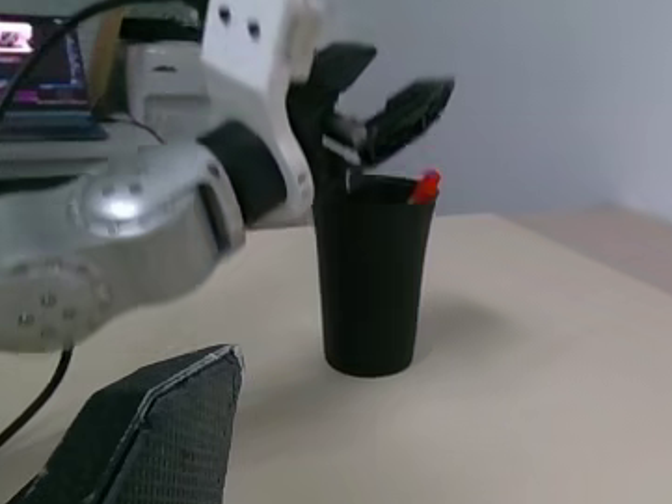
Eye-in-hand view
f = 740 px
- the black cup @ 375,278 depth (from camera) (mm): 451
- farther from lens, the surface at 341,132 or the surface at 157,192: surface at 341,132
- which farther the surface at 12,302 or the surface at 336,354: surface at 336,354
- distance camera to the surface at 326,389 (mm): 462
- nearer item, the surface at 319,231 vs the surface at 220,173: surface at 220,173
